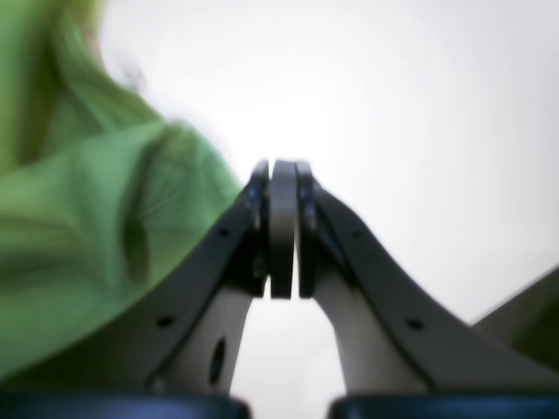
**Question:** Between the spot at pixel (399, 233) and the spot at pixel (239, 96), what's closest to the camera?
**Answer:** The spot at pixel (239, 96).

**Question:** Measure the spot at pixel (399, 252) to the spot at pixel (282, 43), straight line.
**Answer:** Approx. 6.7 in.

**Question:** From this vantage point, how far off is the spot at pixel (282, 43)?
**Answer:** Approx. 7.8 in.

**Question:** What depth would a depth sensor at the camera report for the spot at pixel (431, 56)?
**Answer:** Approx. 9.1 in.

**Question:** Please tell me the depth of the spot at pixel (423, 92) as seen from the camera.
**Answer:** Approx. 9.1 in.

